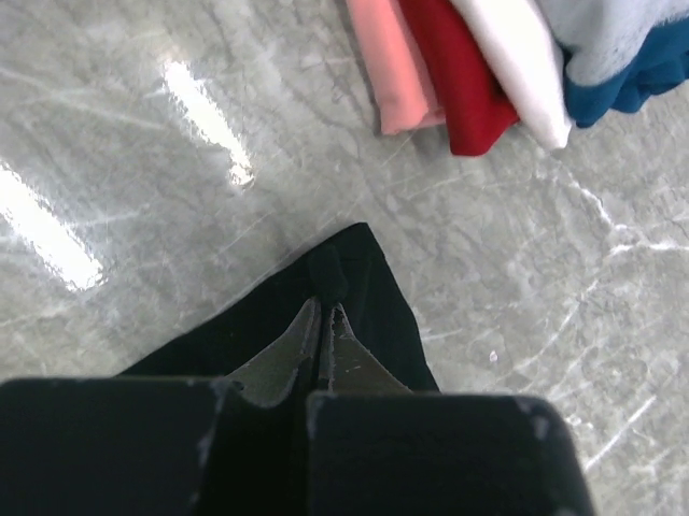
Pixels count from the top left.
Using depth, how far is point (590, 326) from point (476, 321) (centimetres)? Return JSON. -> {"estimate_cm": 10}
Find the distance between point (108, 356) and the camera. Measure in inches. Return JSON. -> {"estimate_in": 8}
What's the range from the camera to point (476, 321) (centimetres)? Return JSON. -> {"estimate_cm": 26}
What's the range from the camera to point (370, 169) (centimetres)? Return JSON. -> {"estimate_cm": 22}
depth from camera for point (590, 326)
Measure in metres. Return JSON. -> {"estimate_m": 0.30}
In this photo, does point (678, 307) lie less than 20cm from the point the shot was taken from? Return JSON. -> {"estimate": false}
